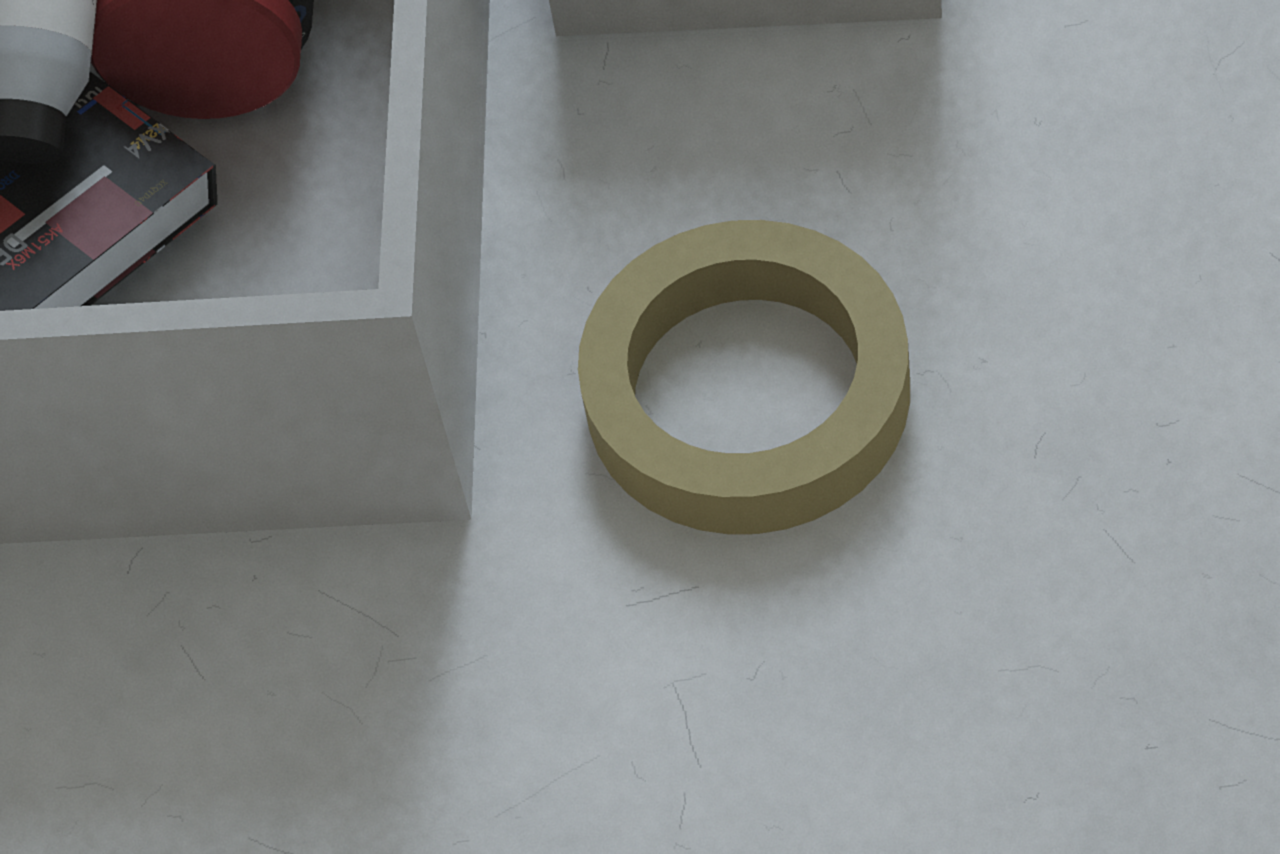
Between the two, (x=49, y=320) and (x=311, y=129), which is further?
(x=311, y=129)

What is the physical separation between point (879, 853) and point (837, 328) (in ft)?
0.627

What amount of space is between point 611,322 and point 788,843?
0.189 metres

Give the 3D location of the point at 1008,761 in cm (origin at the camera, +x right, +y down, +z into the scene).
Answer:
(11.4, 10.3, 97.6)

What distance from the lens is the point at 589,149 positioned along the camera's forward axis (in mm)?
1119

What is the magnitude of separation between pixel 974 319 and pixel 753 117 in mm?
117

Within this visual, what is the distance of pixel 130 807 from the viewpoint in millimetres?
1000

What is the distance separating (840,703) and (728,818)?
2.05 inches

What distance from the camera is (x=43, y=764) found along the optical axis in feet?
3.317

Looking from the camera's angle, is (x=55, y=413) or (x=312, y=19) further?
(x=312, y=19)

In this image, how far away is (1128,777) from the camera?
969mm

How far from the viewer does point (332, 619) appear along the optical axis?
102.8 centimetres

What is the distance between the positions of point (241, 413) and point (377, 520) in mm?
76

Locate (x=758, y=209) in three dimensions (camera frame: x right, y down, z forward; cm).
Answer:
(4.1, -7.5, 109.8)

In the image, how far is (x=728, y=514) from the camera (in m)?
1.019

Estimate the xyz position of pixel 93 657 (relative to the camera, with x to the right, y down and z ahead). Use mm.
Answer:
(-178, 75, 1030)

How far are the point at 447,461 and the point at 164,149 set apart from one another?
0.169m

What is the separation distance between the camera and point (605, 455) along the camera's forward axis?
3.402 ft

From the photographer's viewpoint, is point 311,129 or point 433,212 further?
point 311,129

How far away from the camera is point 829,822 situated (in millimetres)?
972

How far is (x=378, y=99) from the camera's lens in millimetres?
1137
